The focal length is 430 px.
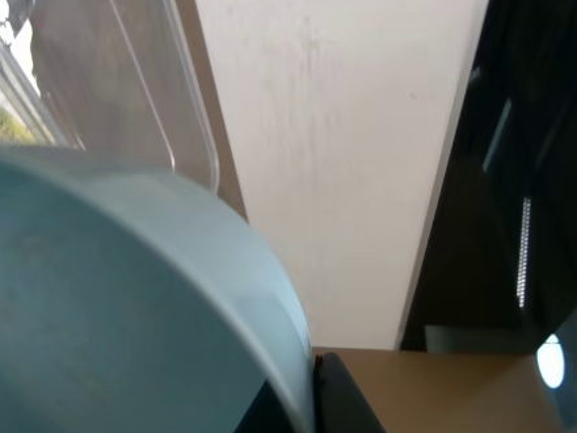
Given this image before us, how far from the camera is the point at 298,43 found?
57.4 cm

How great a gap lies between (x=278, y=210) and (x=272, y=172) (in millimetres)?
99

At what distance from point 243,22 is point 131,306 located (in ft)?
1.72

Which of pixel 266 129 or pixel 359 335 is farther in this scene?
pixel 359 335

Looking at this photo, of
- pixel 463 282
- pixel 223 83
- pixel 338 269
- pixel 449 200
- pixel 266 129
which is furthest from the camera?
pixel 463 282

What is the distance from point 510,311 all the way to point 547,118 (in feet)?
2.15

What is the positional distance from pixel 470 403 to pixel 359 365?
1.065ft

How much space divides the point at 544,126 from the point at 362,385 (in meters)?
0.84

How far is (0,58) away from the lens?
214 millimetres

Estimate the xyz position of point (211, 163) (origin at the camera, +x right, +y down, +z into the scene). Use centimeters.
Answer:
(-5.6, -3.9, 31.6)

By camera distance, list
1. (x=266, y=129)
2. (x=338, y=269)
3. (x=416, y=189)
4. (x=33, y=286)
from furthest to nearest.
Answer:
(x=338, y=269) → (x=416, y=189) → (x=266, y=129) → (x=33, y=286)

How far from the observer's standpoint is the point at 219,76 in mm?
619

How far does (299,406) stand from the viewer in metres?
0.07

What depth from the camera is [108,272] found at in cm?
11.0

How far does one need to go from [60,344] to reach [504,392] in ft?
4.47

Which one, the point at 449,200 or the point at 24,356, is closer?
the point at 24,356

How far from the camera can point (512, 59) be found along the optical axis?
61.9 centimetres

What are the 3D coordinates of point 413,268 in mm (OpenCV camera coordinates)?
(281, 116, 942)

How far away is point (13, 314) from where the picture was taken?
11.6 centimetres

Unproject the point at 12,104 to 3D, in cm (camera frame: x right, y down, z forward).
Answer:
(-14.7, -6.0, 23.2)

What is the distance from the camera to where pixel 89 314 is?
0.376 feet

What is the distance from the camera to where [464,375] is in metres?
1.23
